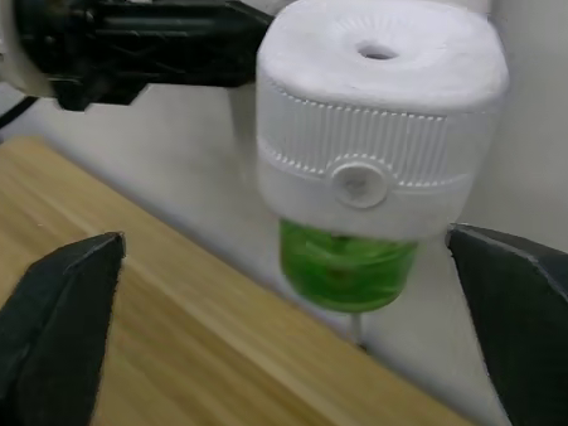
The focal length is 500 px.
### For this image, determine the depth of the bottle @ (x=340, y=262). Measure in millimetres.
134 mm

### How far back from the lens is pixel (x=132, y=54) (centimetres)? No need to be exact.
16 cm

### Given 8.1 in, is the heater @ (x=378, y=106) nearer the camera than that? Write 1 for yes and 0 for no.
1

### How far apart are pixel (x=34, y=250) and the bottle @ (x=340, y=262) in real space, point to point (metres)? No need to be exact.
0.39 m

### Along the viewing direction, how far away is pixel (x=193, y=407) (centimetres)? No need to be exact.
33 cm

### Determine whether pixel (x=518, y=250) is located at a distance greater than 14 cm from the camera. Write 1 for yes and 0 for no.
0

